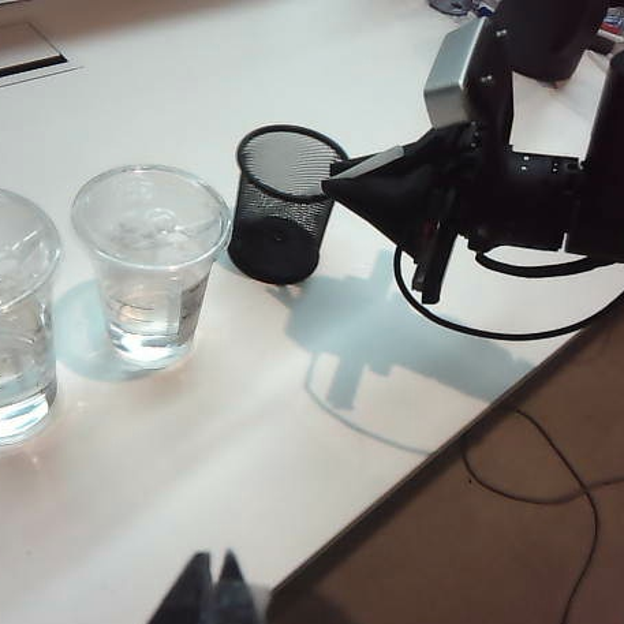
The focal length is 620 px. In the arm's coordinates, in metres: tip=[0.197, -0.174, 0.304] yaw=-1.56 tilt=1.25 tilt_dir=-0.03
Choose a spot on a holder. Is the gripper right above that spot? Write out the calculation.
Holder: at (286, 206)
Going straight down, the gripper lands: below the picture
Error right in the picture: about 0.036 m
Error up in the picture: about 0.349 m
Picture right, in the arm's axes = (cos(yaw), sin(yaw)) = (cos(-1.56), sin(-1.56)) = (0.011, -1.000)
Picture up, in the arm's axes = (-sin(yaw), cos(yaw)) = (1.000, 0.011)
Move = error right * picture right + error up * picture up = 0.036 * (0.011, -1.000) + 0.349 * (1.000, 0.011) = (0.349, -0.032) m
New position = tip + move = (0.197, -0.174) + (0.349, -0.032) = (0.546, -0.206) m
Length of the move = sqrt(0.349^2 + (-0.032)^2) = 0.350 m
Lined up (within 0.02 m)? 0.350 >= 0.02, so no
